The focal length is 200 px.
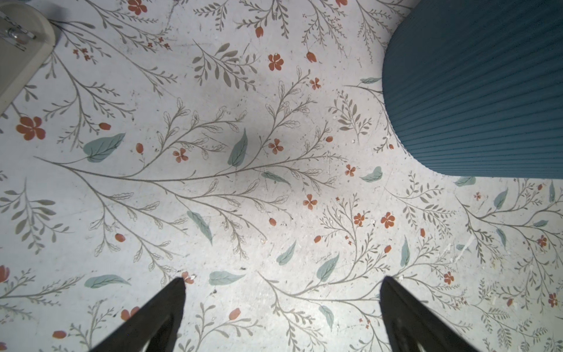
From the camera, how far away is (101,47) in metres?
0.167

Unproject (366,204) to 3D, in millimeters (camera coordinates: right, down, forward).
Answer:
(92, 28, 215)

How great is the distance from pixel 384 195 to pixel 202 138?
7.77 inches

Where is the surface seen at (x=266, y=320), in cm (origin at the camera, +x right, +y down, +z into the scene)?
(-1.4, 12.8, 18.8)

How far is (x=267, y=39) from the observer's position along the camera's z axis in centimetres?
19.8

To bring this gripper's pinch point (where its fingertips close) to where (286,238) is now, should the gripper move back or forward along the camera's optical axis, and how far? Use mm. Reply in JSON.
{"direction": "forward", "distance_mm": 101}

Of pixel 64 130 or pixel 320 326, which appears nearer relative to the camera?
pixel 64 130

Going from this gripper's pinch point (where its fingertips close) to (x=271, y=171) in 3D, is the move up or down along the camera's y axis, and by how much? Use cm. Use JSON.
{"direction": "up", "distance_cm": 5.5}

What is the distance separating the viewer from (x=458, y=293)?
0.236 m

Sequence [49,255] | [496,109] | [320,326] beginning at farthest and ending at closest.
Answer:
[320,326], [49,255], [496,109]

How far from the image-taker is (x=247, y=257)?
186mm

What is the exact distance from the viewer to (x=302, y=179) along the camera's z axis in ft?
0.658

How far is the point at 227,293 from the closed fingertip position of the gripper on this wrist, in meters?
0.112

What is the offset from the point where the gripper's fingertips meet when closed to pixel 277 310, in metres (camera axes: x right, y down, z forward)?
(-0.004, 0.070, 0.096)

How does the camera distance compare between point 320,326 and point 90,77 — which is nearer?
point 90,77

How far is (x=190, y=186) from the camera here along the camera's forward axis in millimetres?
178

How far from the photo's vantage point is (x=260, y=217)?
7.49 inches

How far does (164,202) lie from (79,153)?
0.075 meters

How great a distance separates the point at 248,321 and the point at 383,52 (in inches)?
11.86

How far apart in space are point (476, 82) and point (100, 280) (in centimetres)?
31.6

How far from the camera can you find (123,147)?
0.168m

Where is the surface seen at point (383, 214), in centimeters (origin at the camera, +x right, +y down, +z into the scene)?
(11.2, 3.9, 21.8)

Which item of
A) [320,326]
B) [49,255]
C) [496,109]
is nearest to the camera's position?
[496,109]

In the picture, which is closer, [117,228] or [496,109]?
[496,109]

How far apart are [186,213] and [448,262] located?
11.63 inches

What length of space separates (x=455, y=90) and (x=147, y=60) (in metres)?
0.255

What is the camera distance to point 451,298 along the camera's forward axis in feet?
0.765
